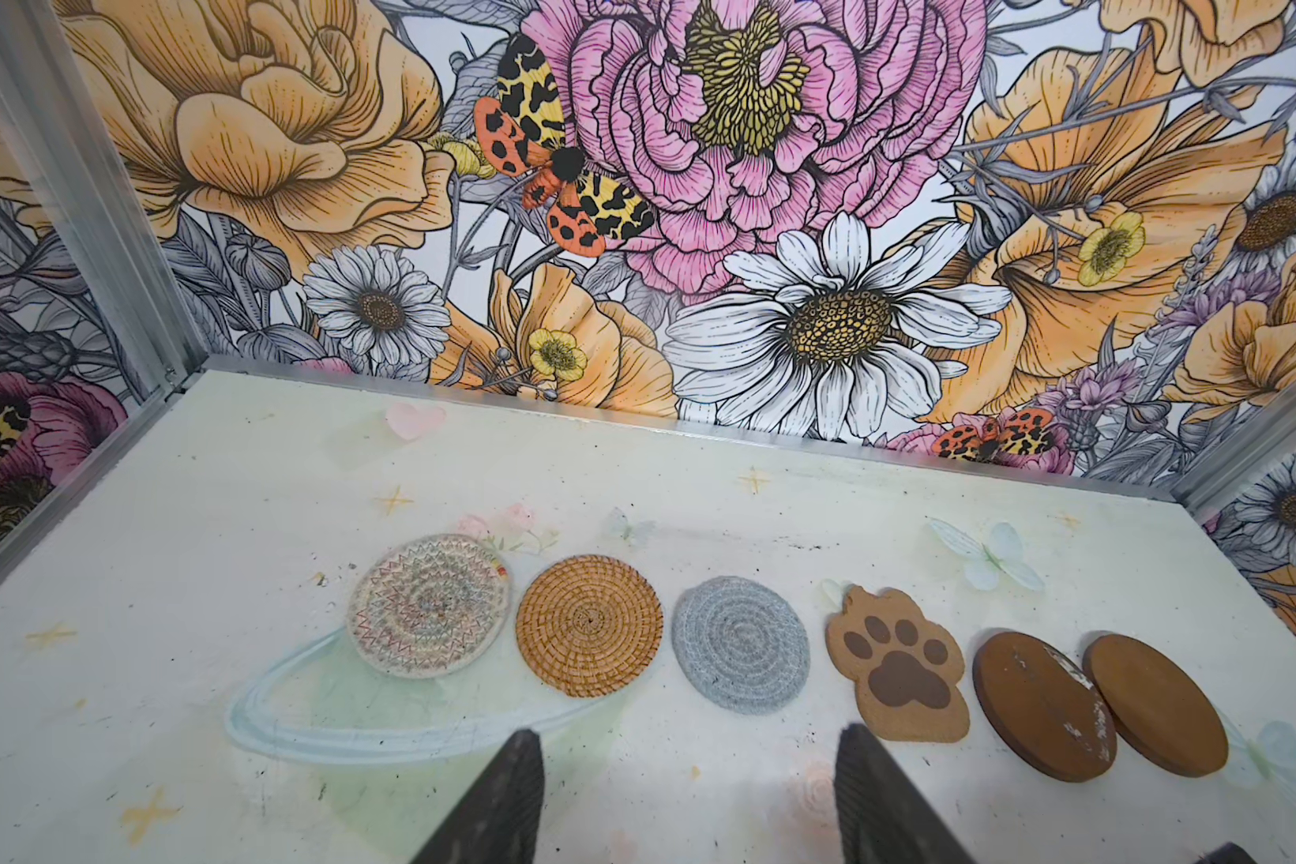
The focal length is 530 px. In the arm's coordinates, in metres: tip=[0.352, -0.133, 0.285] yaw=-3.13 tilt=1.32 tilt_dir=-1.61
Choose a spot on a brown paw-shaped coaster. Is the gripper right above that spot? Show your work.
Brown paw-shaped coaster: pixel (898, 656)
Going straight down, the gripper lands: below the picture
Offset right in the picture ≈ 0.231 m
Offset up in the picture ≈ 0.185 m
Picture right, in the arm's axes = (cos(yaw), sin(yaw)) = (cos(-3.13), sin(-3.13)) = (-1.000, -0.012)
Picture up, in the arm's axes = (-sin(yaw), cos(yaw)) = (0.012, -1.000)
Move = offset right × picture right + offset up × picture up = 0.231 × (-1.000, -0.012) + 0.185 × (0.012, -1.000) = (-0.229, -0.188) m
Goal = tip + move = (0.352, -0.133) + (-0.229, -0.188) = (0.123, -0.321) m
Length of the move = √((-0.229)² + (-0.188)²) = 0.296 m
Lined up (within 0.02 m)? 0.296 ≥ 0.02, so no
